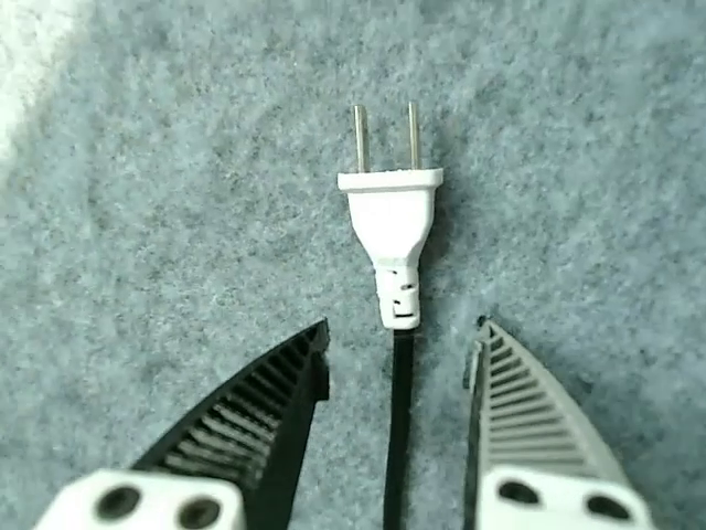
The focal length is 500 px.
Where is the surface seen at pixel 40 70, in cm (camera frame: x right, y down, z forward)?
(-8.8, -5.5, 14.1)

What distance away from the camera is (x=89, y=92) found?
138mm

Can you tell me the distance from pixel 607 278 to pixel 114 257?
13.3 cm

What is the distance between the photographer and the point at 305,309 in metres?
0.14

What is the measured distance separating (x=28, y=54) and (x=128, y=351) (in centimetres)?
9.0

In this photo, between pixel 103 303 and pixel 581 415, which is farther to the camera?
pixel 103 303

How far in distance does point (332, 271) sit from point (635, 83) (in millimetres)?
82

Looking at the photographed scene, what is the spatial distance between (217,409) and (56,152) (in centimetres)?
9.7

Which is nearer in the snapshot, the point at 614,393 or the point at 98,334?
the point at 614,393

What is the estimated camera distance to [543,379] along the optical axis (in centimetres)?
10.1

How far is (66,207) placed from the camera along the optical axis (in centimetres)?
14.7

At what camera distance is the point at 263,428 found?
0.09m

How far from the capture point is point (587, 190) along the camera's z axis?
0.379ft

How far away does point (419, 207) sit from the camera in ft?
0.37

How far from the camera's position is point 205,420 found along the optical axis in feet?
0.31

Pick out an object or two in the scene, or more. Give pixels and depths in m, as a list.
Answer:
- grey carpet [166, 166]: 0.137 m
- white two-prong plug [391, 215]: 0.115 m

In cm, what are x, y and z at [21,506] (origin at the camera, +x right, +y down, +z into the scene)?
(-11.6, 8.4, 17.3)

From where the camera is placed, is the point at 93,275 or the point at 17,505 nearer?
the point at 93,275
